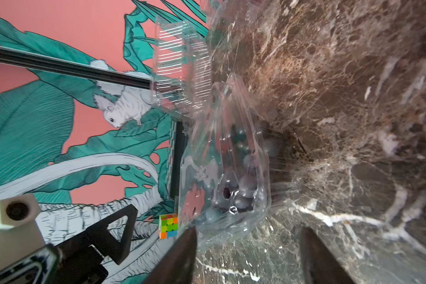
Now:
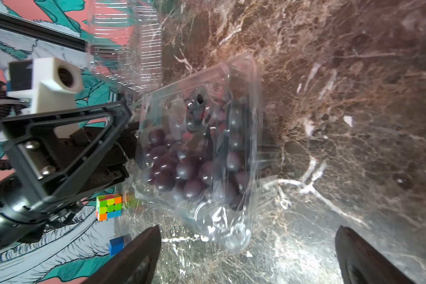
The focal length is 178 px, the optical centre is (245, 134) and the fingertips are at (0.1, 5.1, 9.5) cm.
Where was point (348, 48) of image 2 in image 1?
out of view
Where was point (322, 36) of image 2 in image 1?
[397, 22]
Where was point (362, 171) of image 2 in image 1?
out of view
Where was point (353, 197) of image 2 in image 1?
out of view
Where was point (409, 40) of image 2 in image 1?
out of view
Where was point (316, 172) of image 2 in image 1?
[408, 209]
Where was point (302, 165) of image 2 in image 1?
[383, 198]
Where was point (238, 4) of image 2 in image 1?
[282, 16]
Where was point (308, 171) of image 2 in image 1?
[395, 207]
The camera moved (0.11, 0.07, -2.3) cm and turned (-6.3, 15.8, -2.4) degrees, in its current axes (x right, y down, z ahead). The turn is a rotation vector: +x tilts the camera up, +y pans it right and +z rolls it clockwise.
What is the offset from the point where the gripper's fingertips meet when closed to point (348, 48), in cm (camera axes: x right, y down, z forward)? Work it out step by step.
In image 1: out of view, so can't triangulate
Depth ≈ 13.6 cm
Right of the camera ≈ 7.8 cm
Down from the camera ≈ -6.1 cm
From the fingertips = (right, down, depth) − fingertips = (7.8, -6.1, 13.6) − (0.1, 5.1, 9.5) = (7.7, -11.2, 4.1) cm
Would closing now pinch that exact spot? no
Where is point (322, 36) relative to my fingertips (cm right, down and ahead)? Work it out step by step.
In image 1: (397, 22)
Lens distortion: small
With the camera's turn undone = (397, 22) rotated by (6.3, -15.8, 2.4) degrees = (338, 21)
Disparity in x = 338 − 322 = 16 px
Pixels from centre = 338 − 245 = 93 px
Depth = (focal length × move right − pixels from centre × move ahead) ÷ disparity = (178 × 0.11 − 93 × (-2.3)) ÷ 16 = (19.58 − (-213.9)) ÷ 16 = 233.48 ÷ 16 = 14.6 cm
Right of the camera ≈ 6.3 cm
Down from the camera ≈ -7.5 cm
From the fingertips = (right, down, depth) − fingertips = (6.3, -7.5, 14.6) − (0.1, 5.1, 9.5) = (6.2, -12.6, 5.1) cm
Would closing now pinch that exact spot? no
